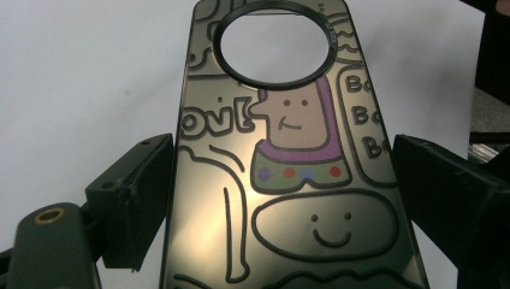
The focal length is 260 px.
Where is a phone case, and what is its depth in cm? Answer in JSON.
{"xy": [288, 219], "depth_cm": 7.4}
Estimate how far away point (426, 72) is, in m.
0.267
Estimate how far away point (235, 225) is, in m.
0.073
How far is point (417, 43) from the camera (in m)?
0.291
